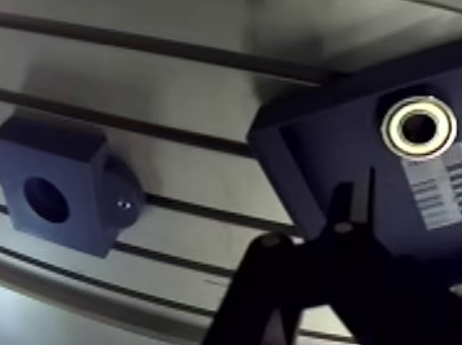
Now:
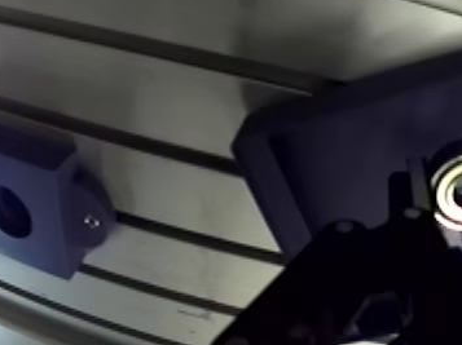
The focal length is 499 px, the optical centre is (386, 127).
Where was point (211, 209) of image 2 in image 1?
[232, 189]
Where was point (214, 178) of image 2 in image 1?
[233, 162]
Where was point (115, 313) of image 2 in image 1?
[147, 285]
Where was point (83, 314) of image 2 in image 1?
[117, 287]
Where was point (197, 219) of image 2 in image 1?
[219, 198]
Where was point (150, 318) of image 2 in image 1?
[180, 288]
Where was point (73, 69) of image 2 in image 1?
[99, 70]
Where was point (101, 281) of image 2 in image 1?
[134, 256]
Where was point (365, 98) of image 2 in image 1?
[363, 92]
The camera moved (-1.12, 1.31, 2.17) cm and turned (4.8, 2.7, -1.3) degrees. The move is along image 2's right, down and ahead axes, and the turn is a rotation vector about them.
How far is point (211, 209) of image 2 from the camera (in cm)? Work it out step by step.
Same point in image 1: (232, 189)
Lens distortion: too large to triangulate
Estimated depth ≈ 23.8 cm
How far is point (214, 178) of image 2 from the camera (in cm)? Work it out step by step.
Same point in image 1: (233, 162)
Lens distortion: too large to triangulate
Estimated depth ≈ 23.1 cm
